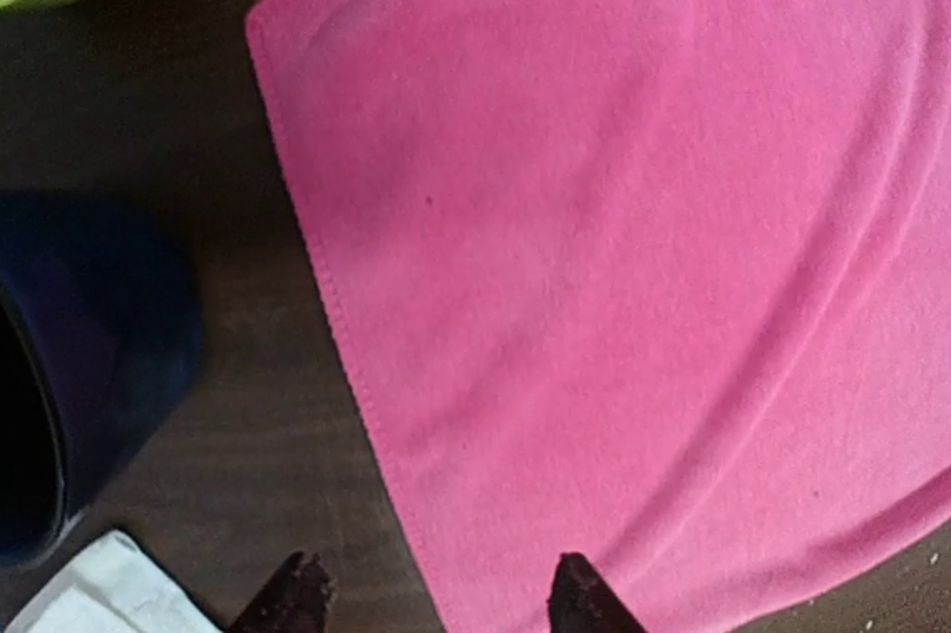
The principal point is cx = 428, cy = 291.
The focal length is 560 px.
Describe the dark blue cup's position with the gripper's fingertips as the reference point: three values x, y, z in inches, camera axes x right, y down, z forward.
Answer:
(-2.9, -1.8, -0.2)
